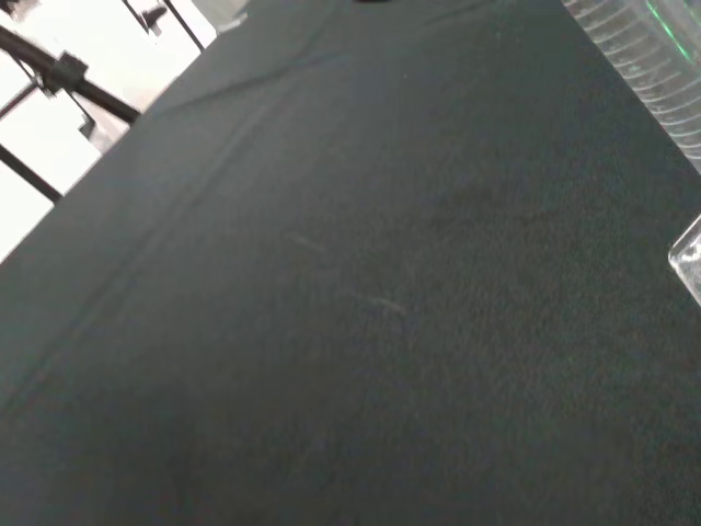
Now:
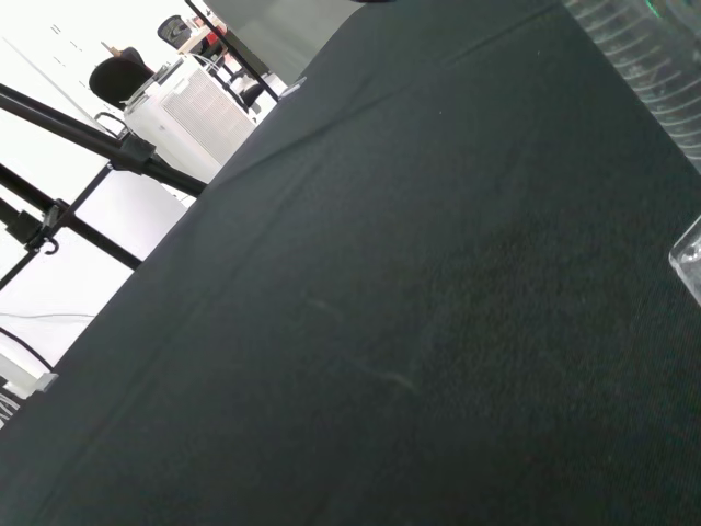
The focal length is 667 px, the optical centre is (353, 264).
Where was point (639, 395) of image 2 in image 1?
[592, 318]
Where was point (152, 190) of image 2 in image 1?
[40, 107]
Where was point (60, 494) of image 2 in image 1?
[27, 398]
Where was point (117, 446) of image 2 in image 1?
[88, 356]
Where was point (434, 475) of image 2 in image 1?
[427, 374]
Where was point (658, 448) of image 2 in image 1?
[607, 354]
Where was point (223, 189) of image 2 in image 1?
[163, 119]
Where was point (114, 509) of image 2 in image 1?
[98, 408]
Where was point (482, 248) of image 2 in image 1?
[455, 201]
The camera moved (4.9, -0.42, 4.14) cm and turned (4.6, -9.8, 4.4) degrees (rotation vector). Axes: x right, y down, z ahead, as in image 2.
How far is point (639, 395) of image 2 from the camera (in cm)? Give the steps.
Same point in image 1: (592, 318)
Lens distortion: small
Without the rotation = (592, 318) rotated by (-4.6, 9.8, -4.4) degrees = (740, 354)
Disparity in x = 740 − 639 = 101 px
Pixels from centre = 740 − 353 = 387 px
Depth = (focal length × move right − pixels from centre × move ahead) ÷ disparity = (667 × 4.9 − 387 × 4.14) ÷ 101 = (3268.3 − 1602.18) ÷ 101 = 1666.12 ÷ 101 = 16.5 cm
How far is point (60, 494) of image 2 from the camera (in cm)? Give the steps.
Same point in image 1: (27, 398)
Lens distortion: small
Without the rotation = (27, 398) rotated by (-4.6, 9.8, -4.4) degrees = (166, 464)
Disparity in x = 166 − 60 = 106 px
Pixels from centre = 166 − 353 = -187 px
Depth = (focal length × move right − pixels from centre × move ahead) ÷ disparity = (667 × 4.9 − (-187) × 4.14) ÷ 106 = (3268.3 − (-774.18)) ÷ 106 = 4042.48 ÷ 106 = 38.1 cm
